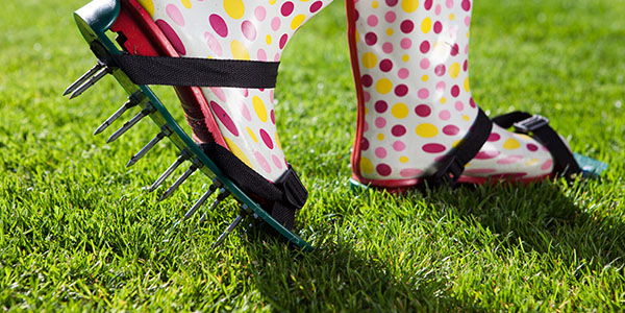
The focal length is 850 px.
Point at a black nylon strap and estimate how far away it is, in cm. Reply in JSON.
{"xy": [198, 72], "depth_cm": 74.1}
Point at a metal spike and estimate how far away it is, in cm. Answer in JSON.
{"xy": [122, 110], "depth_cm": 73.6}
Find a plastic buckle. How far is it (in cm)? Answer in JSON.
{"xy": [293, 188], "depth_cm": 82.1}
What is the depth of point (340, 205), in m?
0.92
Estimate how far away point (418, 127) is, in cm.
94.5
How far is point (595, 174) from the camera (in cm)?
102.4
